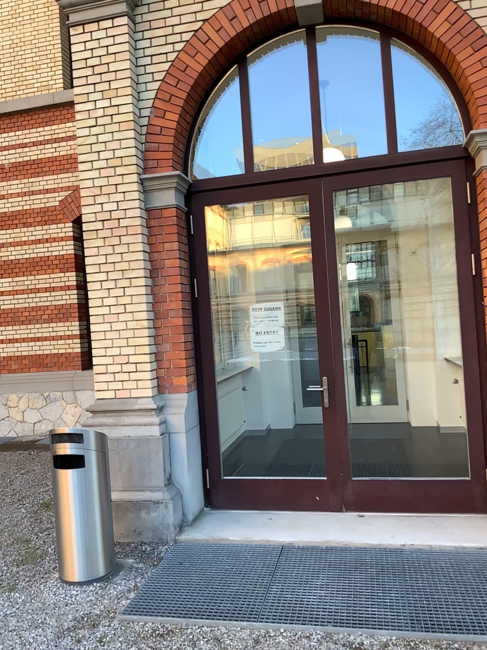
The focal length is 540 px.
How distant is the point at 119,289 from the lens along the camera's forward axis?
14.4 feet

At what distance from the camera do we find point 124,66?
439 centimetres

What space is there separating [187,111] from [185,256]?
119cm

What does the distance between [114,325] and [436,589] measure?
296 cm

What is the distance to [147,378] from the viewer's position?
4.38 m

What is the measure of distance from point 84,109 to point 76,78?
0.26 metres

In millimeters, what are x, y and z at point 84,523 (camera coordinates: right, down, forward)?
(-1044, 1349, 3533)

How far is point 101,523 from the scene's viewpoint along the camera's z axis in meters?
3.55

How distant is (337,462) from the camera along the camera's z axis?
4383 mm

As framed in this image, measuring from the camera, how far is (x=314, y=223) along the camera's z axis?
14.5 ft

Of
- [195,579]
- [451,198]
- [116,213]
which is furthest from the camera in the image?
[116,213]

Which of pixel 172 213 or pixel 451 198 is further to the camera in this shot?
pixel 172 213

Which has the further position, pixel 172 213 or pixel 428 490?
pixel 172 213

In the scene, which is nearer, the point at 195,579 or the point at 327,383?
the point at 195,579

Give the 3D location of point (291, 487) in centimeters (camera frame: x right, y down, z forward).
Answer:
(41, 141, 447)

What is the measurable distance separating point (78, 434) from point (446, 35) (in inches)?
154

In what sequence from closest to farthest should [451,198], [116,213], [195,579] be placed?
[195,579], [451,198], [116,213]

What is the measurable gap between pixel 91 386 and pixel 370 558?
256cm

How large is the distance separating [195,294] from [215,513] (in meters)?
1.84

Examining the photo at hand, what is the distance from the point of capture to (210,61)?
14.6ft

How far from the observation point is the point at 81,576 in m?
3.48

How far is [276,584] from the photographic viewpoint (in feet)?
10.7

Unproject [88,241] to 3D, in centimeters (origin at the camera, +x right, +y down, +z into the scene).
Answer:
(-128, -64, 447)
